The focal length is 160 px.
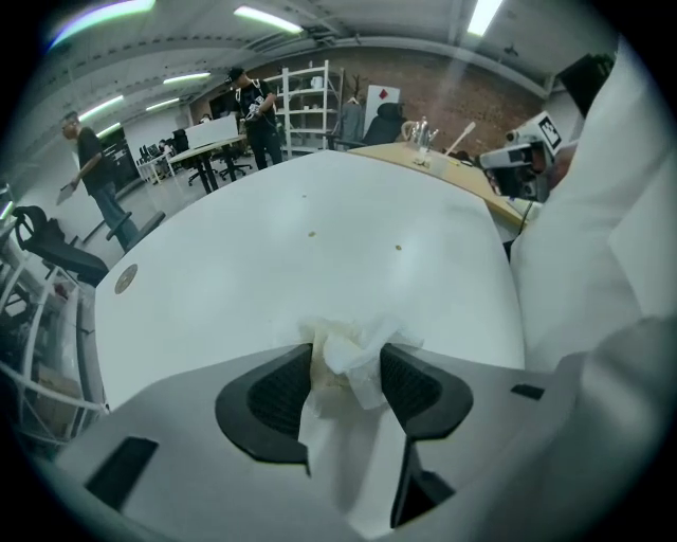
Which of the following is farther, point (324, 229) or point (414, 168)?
point (414, 168)

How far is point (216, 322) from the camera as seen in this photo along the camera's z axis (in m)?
0.121

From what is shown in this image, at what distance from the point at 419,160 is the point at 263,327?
760 mm

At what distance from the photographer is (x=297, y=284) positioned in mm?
155

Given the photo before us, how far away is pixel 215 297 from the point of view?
13.6 centimetres

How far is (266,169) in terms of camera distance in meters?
0.369

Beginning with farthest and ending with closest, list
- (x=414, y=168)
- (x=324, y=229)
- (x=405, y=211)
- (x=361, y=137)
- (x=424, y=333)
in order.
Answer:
(x=361, y=137) → (x=414, y=168) → (x=405, y=211) → (x=324, y=229) → (x=424, y=333)

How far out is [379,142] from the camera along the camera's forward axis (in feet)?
3.754

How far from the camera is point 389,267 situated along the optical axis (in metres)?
0.177

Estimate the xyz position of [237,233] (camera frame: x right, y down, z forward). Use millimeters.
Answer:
(-148, -50, 198)

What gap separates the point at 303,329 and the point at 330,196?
0.240m

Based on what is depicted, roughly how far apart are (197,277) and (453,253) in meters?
0.333

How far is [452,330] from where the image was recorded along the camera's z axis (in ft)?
0.428

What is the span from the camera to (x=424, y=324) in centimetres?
13.5

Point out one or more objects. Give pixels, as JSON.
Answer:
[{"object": "crumpled tissue", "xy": [361, 366]}]

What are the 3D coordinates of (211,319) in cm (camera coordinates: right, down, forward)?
(-12.4, 4.7, 12.2)

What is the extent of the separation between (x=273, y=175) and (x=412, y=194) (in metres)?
0.332

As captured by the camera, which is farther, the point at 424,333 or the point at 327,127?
the point at 327,127
